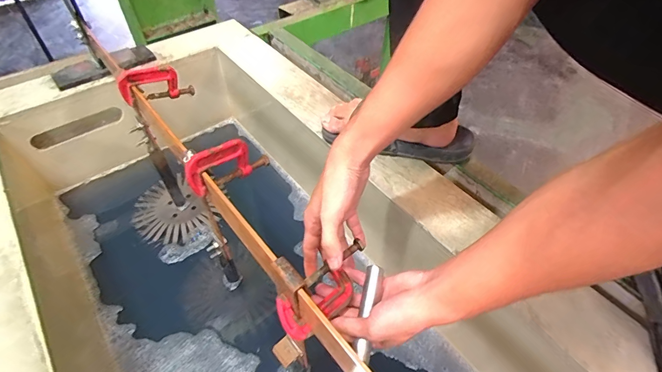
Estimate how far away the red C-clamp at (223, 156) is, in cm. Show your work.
Opposite edges: (185, 180), (248, 149)
Real size ~ 9.4 cm
Size in pixels = sqrt((248 - 185)**2 + (180 - 149)**2) = 70 px
Focal length ~ 360 px
Distance = focal length * real size / size in pixels = 360 * 9.4 / 70 = 48.3 cm
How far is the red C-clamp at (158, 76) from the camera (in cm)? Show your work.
Opposite edges: (123, 98), (191, 86)
Real size ~ 11.8 cm
Size in pixels = sqrt((191 - 123)**2 + (98 - 86)**2) = 69 px
Distance = focal length * real size / size in pixels = 360 * 11.8 / 69 = 61.6 cm
